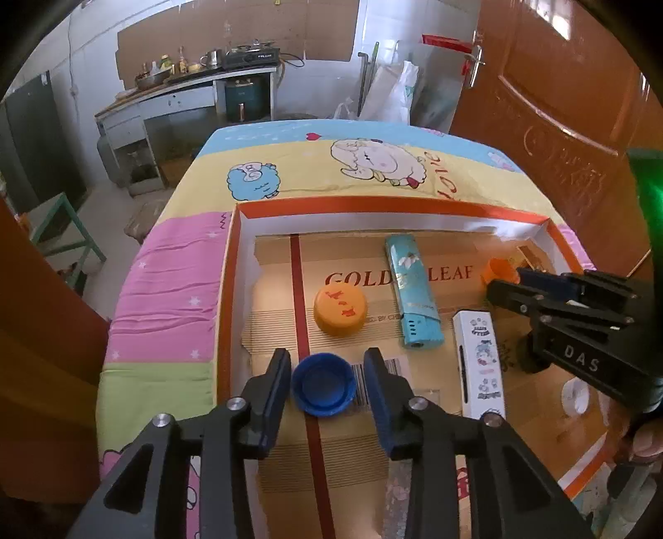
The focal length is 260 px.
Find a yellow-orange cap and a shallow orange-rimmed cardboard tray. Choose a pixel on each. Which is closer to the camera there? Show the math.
Yellow-orange cap: at (340, 306), depth ≈ 13.2 cm
Shallow orange-rimmed cardboard tray: at (385, 205), depth ≈ 16.5 cm
Depths: 13.2 < 16.5
Closer: yellow-orange cap
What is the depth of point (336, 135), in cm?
29.0
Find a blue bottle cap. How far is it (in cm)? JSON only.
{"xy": [323, 390], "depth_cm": 11.2}
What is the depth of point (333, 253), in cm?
16.8
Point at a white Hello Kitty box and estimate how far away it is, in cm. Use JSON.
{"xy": [480, 365], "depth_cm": 11.7}
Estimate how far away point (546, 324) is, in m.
0.09
